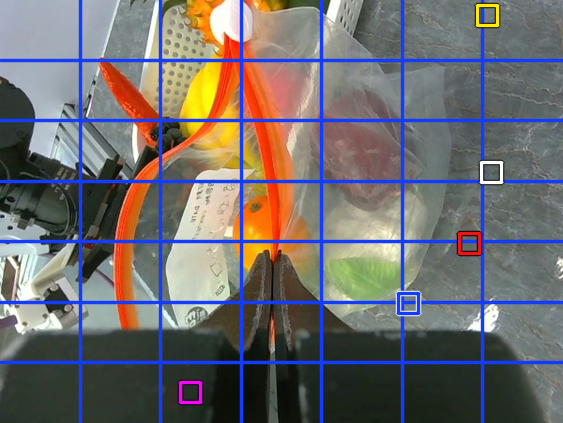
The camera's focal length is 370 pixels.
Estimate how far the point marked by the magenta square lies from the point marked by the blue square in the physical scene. That's roughly 0.372 meters.
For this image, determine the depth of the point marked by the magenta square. Roughly 0.031 meters from the viewpoint.
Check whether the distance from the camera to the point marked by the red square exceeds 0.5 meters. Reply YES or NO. NO.
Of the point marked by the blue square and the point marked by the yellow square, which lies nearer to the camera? The point marked by the yellow square, I think.
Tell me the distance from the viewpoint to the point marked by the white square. I'd say 0.320 meters.
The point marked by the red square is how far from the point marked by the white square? Around 0.066 meters, point to point.
